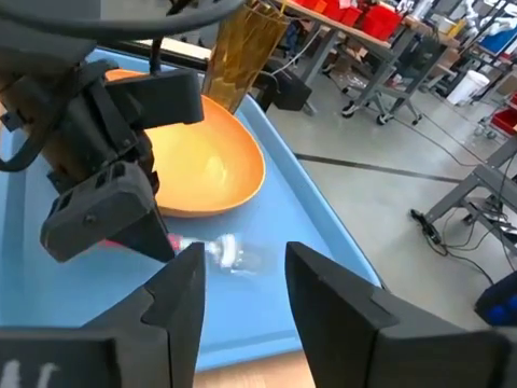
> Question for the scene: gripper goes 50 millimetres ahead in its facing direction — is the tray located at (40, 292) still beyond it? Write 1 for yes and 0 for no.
1
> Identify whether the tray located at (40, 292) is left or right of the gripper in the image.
Left.
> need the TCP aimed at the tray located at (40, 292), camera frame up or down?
Down.
